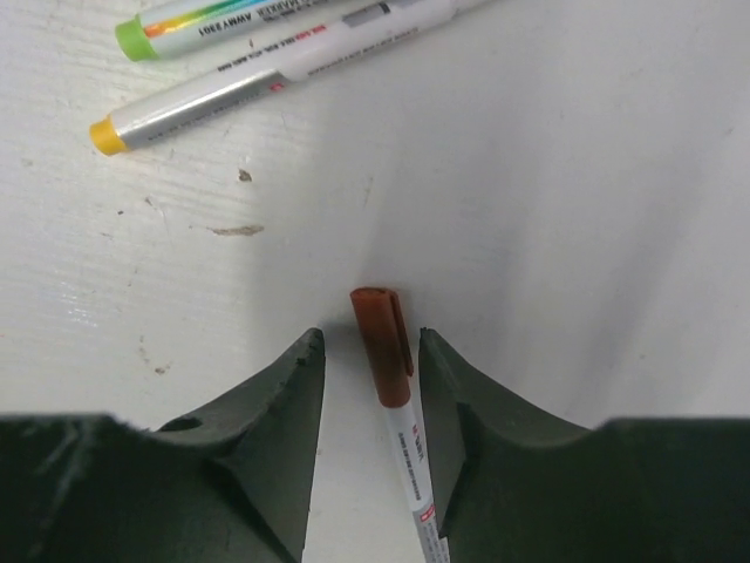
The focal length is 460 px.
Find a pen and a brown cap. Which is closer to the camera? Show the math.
Pen: at (381, 24), depth ≈ 11.5 cm
Brown cap: at (376, 305), depth ≈ 13.8 cm
Compare the depths: 11.5 < 13.8
Closer to the camera: pen
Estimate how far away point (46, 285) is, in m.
0.141
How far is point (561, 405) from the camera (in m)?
0.166
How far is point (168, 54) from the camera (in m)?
0.117
